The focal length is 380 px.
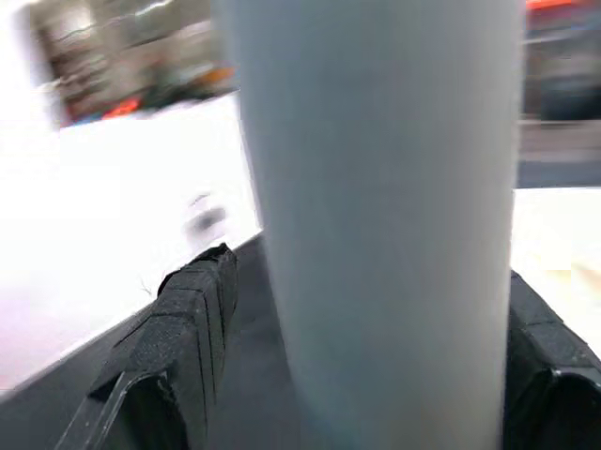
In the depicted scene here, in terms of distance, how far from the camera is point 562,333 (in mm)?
64

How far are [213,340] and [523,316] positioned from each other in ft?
0.19

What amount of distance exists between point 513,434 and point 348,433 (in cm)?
2.8

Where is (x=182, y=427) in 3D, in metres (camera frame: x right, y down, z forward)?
(-0.019, 0.034, 0.063)

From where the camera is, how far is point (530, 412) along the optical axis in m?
0.06

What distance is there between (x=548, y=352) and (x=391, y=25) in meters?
0.06

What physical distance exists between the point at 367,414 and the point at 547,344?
0.106ft

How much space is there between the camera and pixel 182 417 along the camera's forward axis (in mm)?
63

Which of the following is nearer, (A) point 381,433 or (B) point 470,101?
(B) point 470,101

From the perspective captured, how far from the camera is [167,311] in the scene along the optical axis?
7.0cm

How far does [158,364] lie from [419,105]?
0.174 ft

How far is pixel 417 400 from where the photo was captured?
0.182 ft

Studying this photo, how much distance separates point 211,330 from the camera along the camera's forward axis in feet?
0.25

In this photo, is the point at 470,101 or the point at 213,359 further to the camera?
the point at 213,359

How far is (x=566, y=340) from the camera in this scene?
0.205 ft

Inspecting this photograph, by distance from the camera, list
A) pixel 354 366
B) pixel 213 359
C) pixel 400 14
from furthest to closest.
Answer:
pixel 213 359 → pixel 354 366 → pixel 400 14

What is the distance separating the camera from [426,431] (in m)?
0.06

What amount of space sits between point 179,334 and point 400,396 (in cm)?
3.7

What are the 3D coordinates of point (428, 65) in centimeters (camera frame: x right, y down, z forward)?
(1.2, -1.5, 3.5)

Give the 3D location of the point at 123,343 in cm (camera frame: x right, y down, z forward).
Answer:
(-3.0, 2.1, 6.5)

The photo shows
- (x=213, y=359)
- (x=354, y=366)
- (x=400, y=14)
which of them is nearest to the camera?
(x=400, y=14)

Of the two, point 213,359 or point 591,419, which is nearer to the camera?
point 591,419

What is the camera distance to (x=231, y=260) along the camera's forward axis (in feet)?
0.33
